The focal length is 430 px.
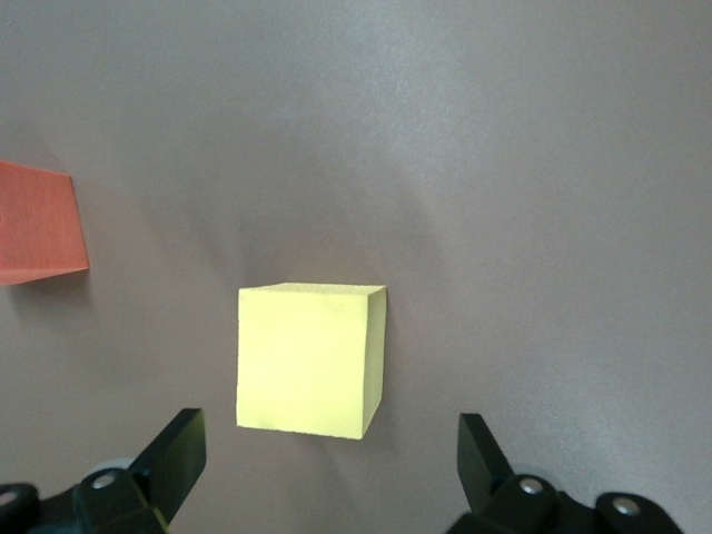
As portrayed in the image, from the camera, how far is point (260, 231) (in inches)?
10.02

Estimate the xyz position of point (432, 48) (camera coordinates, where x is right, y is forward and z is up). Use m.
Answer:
(0.039, 0.232, 0.121)

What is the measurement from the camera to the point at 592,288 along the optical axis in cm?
22.2

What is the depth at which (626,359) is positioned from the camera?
22.0cm

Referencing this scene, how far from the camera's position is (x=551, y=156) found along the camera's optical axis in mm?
223

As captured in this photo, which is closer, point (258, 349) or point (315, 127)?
point (258, 349)

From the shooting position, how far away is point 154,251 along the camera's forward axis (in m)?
0.27

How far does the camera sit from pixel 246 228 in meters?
0.26

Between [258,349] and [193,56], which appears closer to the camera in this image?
[258,349]

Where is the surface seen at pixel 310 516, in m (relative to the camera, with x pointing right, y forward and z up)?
(-0.029, 0.256, -0.146)

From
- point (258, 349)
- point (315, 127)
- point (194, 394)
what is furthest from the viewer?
point (194, 394)

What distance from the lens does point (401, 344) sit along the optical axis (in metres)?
0.24

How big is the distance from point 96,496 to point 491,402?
19.0cm

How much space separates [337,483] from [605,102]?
9.98 inches

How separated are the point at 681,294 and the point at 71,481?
0.38 meters

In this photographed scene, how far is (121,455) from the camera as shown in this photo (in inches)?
10.98

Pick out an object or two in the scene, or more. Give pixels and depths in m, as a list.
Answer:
- orange-red cube (39, 223): 0.251 m
- loose yellow block (308, 357): 0.190 m

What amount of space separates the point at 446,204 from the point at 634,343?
120 millimetres
